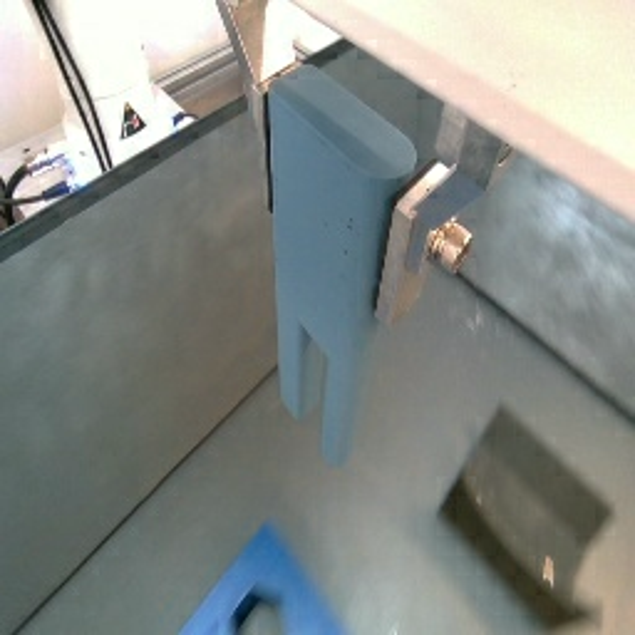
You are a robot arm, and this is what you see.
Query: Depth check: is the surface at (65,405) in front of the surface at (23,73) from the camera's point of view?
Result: Yep.
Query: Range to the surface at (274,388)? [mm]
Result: About 457 mm from the camera.
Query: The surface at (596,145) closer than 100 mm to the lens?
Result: Yep.
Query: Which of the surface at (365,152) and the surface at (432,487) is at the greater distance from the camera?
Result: The surface at (432,487) sits farther back.
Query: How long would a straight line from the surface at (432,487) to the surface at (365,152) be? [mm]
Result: Approximately 353 mm.
